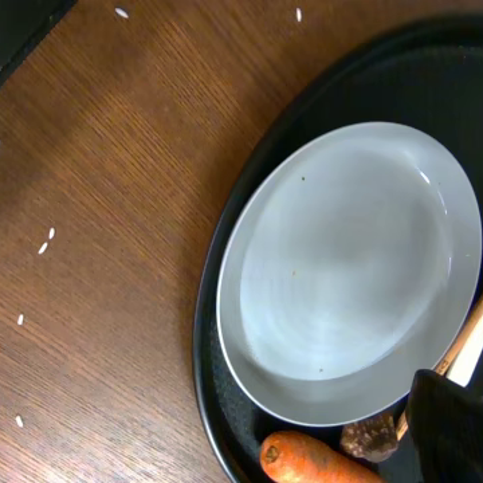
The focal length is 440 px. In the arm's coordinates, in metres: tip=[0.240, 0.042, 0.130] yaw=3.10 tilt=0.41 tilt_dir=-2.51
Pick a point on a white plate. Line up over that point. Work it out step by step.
White plate: at (350, 269)
Going straight down, the gripper lands at: (111, 252)
Offset right in the picture: about 0.149 m
Offset up in the picture: about -0.019 m
Picture right, in the arm's axes = (cos(yaw), sin(yaw)) = (cos(3.10), sin(3.10)) = (-0.999, 0.042)
Picture up, in the arm's axes = (-sin(yaw), cos(yaw)) = (-0.042, -0.999)
Move = offset right * picture right + offset up * picture up = 0.149 * (-0.999, 0.042) + (-0.019) * (-0.042, -0.999) = (-0.148, 0.025) m
Target = tip + move = (0.240, 0.042) + (-0.148, 0.025) = (0.092, 0.067) m
Length of the move = sqrt((-0.148)^2 + 0.025^2) = 0.150 m
Lined up already (within 0.02 m)? 0.150 >= 0.02, so no
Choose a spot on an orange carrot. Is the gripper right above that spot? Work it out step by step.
Orange carrot: at (299, 460)
Going straight down, the gripper lands at: (111, 252)
Offset right in the picture: about 0.106 m
Offset up in the picture: about -0.132 m
Picture right, in the arm's axes = (cos(yaw), sin(yaw)) = (cos(3.10), sin(3.10)) = (-0.999, 0.042)
Picture up, in the arm's axes = (-sin(yaw), cos(yaw)) = (-0.042, -0.999)
Move = offset right * picture right + offset up * picture up = 0.106 * (-0.999, 0.042) + (-0.132) * (-0.042, -0.999) = (-0.100, 0.136) m
Target = tip + move = (0.240, 0.042) + (-0.100, 0.136) = (0.140, 0.178) m
Length of the move = sqrt((-0.100)^2 + 0.136^2) = 0.169 m
Lined up (within 0.02 m)? 0.169 >= 0.02, so no
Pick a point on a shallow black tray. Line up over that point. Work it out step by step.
Shallow black tray: at (475, 79)
Going straight down, the gripper lands at: (111, 252)
Offset right in the picture: about 0.232 m
Offset up in the picture: about 0.101 m
Picture right, in the arm's axes = (cos(yaw), sin(yaw)) = (cos(3.10), sin(3.10)) = (-0.999, 0.042)
Picture up, in the arm's axes = (-sin(yaw), cos(yaw)) = (-0.042, -0.999)
Move = offset right * picture right + offset up * picture up = 0.232 * (-0.999, 0.042) + 0.101 * (-0.042, -0.999) = (-0.236, -0.091) m
Target = tip + move = (0.240, 0.042) + (-0.236, -0.091) = (0.004, -0.049) m
Length of the move = sqrt((-0.236)^2 + (-0.091)^2) = 0.253 m
Lined up already (within 0.02 m)? 0.253 >= 0.02, so no
